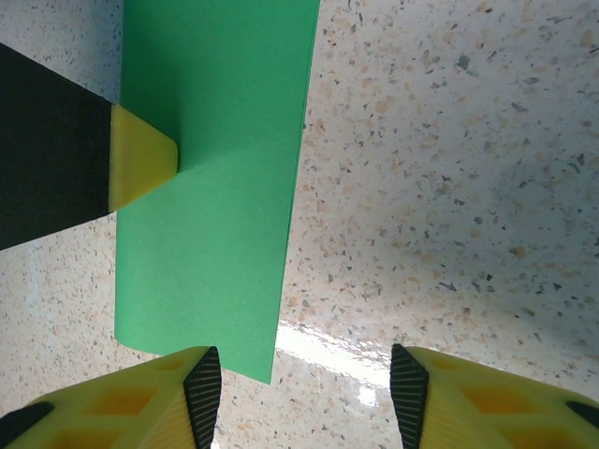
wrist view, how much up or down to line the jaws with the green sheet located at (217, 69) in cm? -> up by 6.4
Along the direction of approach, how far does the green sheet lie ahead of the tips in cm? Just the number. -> 10.3
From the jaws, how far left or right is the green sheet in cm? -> left by 3.8
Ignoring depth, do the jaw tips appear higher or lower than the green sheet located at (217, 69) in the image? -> lower
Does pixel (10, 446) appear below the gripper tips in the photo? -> yes
